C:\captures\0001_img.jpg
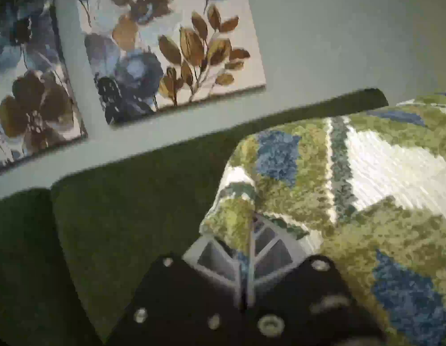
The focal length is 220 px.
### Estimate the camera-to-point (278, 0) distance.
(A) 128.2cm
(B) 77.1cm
(B)

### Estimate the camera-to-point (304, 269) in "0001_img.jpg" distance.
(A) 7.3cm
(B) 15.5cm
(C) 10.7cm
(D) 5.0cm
(A)

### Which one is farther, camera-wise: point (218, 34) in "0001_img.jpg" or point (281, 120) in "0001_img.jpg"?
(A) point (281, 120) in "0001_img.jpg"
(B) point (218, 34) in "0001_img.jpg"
(B)

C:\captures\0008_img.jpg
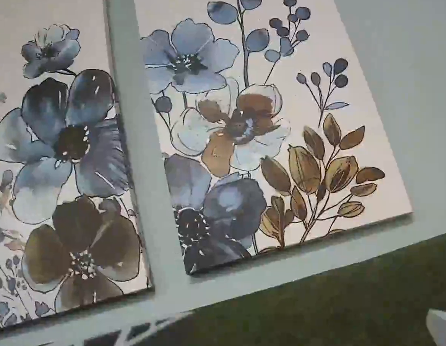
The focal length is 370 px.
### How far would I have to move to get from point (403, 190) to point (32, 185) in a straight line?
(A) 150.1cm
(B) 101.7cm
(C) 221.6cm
(B)

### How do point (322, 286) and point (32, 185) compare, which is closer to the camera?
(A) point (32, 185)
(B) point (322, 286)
(B)

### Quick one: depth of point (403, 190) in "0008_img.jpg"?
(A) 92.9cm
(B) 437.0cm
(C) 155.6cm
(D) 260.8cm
(A)

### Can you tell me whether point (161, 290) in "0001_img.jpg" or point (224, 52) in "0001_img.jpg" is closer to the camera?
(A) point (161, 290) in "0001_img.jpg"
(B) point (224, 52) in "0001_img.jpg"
(A)

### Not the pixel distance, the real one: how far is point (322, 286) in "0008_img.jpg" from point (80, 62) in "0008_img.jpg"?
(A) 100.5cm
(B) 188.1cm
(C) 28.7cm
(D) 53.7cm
(A)

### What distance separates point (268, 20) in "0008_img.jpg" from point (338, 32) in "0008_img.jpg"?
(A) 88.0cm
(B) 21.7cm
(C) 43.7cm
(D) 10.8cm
(B)

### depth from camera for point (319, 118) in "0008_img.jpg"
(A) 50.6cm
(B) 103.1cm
(B)

